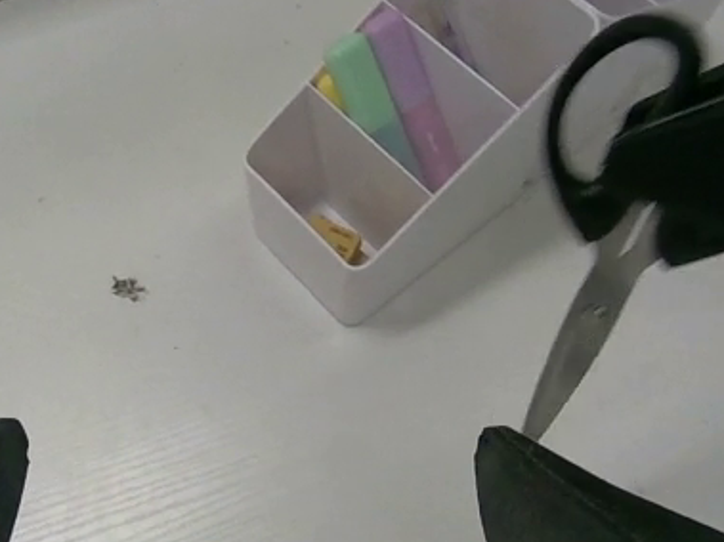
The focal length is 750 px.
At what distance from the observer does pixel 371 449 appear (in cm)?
39.4

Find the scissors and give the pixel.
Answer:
(591, 313)

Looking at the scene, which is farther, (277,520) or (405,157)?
(405,157)

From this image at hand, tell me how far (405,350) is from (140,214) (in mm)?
182

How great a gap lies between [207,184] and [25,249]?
0.388 ft

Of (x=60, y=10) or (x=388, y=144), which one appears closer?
(x=388, y=144)

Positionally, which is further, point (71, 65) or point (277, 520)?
point (71, 65)

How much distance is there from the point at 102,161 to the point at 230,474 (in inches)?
8.73

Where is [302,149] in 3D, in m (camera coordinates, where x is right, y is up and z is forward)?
(-0.033, 0.066, 0.418)

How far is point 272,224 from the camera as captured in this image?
414 mm

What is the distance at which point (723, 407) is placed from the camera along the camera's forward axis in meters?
0.420

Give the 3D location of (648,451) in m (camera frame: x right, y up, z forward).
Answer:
(0.151, -0.096, 0.405)

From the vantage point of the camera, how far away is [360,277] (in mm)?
372

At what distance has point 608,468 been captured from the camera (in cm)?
39.9

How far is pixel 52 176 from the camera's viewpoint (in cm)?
46.4

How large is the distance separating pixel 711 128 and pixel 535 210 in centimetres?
30.0

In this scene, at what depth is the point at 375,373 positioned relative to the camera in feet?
1.363

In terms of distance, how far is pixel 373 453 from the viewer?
39.3cm
